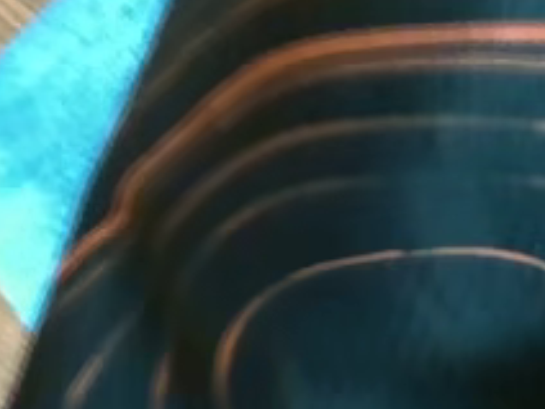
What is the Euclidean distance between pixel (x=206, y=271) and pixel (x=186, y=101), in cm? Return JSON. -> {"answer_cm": 4.3}
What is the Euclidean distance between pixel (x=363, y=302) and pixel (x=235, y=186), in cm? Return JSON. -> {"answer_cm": 4.2}
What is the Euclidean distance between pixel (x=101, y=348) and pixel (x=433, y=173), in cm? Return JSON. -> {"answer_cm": 9.5}
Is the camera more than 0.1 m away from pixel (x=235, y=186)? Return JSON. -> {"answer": true}
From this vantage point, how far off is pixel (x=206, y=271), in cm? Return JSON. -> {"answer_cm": 21.0}
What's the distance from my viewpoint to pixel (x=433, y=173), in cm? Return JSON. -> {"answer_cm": 20.1}
